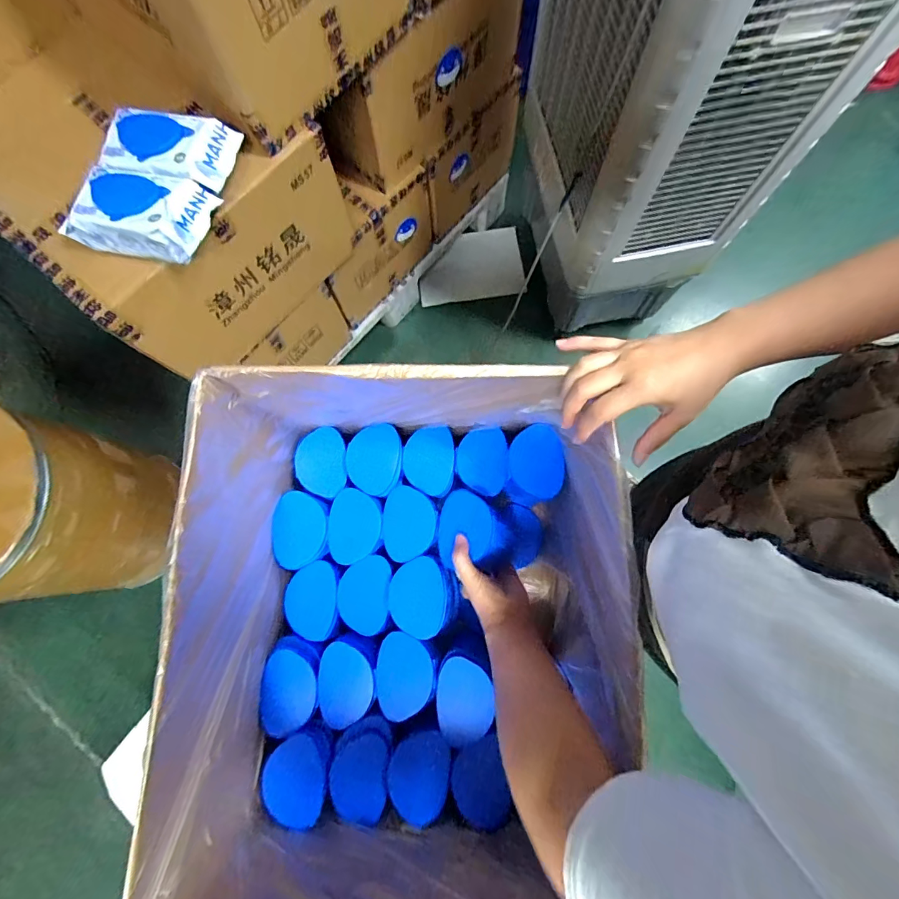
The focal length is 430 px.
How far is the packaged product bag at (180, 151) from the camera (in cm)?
65.7
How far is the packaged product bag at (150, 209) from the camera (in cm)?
64.0
